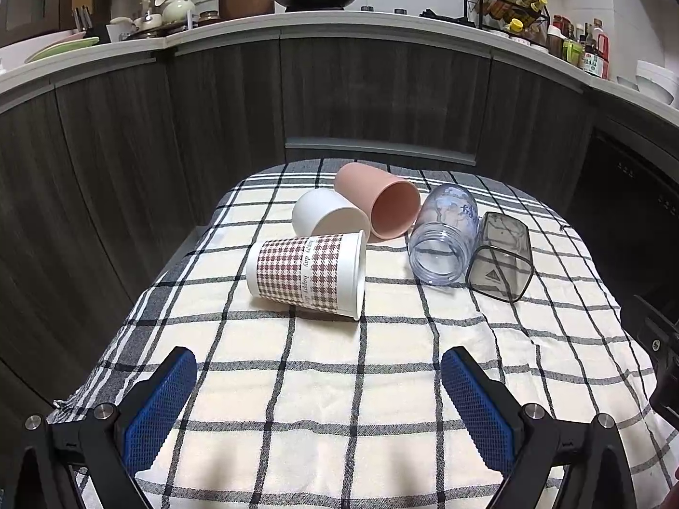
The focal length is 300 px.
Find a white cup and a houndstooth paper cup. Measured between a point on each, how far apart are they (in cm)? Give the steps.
White cup: pixel (320, 213), depth ≈ 27.2 cm
Houndstooth paper cup: pixel (315, 271), depth ≈ 22.2 cm
Offset across the image ≈ 5.3 cm
Depth offset = 27.2 - 22.2 = 5.0 cm
Total distance = sqrt(offset across the image^2 + depth offset^2) = sqrt(5.3^2 + 5.0^2) = 7.3 cm
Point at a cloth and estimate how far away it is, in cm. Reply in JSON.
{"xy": [318, 439], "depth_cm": 17.1}
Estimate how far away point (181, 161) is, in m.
0.927
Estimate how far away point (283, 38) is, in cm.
63.8
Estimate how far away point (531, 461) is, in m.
0.045
